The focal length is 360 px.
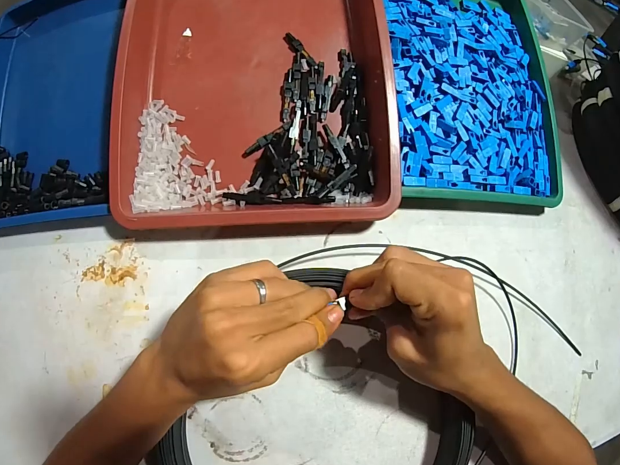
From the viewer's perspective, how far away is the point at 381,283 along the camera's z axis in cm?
21.0

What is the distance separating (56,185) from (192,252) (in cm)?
18.9

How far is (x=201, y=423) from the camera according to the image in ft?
0.856

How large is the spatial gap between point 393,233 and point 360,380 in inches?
5.73

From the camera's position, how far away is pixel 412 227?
35.4cm

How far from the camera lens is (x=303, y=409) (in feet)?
0.902

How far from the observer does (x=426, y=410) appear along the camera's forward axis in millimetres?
279

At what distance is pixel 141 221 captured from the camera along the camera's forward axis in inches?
11.60

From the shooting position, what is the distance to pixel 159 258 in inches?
12.49

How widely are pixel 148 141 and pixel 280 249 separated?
6.84 inches

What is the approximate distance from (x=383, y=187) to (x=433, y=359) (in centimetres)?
17.4

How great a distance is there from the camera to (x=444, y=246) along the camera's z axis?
34.6 centimetres

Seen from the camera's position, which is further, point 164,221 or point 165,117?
point 165,117

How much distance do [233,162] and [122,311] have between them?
18.3 centimetres

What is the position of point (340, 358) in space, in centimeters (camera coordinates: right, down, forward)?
(2.8, 11.0, 29.6)

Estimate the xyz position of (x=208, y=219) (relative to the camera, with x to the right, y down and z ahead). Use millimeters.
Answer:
(-91, -13, 311)

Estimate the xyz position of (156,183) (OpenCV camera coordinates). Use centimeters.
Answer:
(-14.8, -5.1, 32.1)

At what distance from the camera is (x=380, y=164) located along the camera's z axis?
328mm

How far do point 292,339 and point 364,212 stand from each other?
0.163 m
